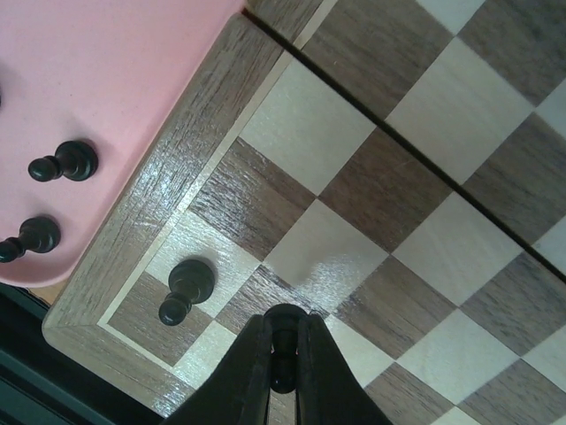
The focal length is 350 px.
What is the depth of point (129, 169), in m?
0.133
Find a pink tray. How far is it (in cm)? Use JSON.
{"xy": [97, 71], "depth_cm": 12.5}
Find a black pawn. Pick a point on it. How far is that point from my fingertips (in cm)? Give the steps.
Where the fingertips would meet: pixel (287, 334), depth ≈ 9.5 cm
Black pawn: pixel (75, 159), depth ≈ 12.8 cm
Forward = object depth - fingertip depth = 12.8 - 9.5 = 3.3 cm
Right of the fingertips ≈ -7.8 cm
Down from the fingertips ≈ -5.3 cm
Straight-line distance = √(forward² + right² + down²) = √(3.3² + (-7.8)² + (-5.3)²) = 10.0 cm
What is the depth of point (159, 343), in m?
0.133
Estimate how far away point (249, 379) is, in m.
0.060
